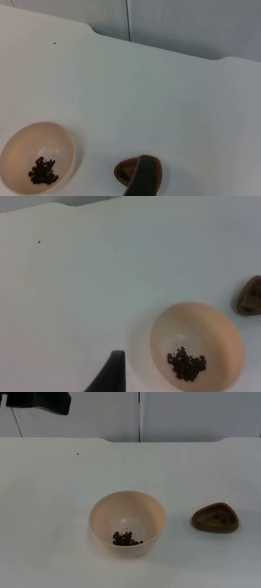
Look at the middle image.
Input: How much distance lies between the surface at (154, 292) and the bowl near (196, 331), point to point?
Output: Approximately 109 mm.
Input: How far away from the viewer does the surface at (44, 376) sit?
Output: Approximately 403 mm.
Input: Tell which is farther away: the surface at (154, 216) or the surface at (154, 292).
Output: The surface at (154, 216).
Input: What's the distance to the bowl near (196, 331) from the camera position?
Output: Approximately 444 mm.
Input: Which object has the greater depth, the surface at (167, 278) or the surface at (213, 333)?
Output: The surface at (167, 278).
